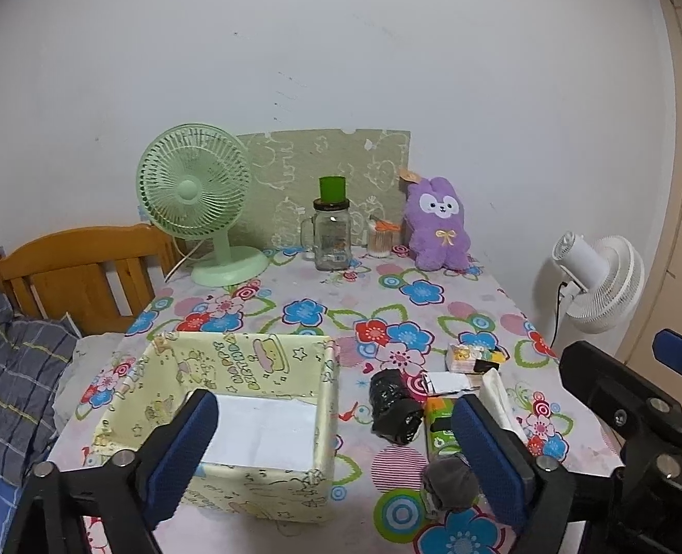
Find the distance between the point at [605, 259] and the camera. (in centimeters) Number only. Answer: 63.8
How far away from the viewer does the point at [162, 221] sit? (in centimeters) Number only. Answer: 51.1
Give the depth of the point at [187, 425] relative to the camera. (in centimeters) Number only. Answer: 8.5
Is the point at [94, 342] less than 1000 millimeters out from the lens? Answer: Yes.
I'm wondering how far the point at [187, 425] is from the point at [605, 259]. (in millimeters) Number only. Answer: 948
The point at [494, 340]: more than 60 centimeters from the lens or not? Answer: No.
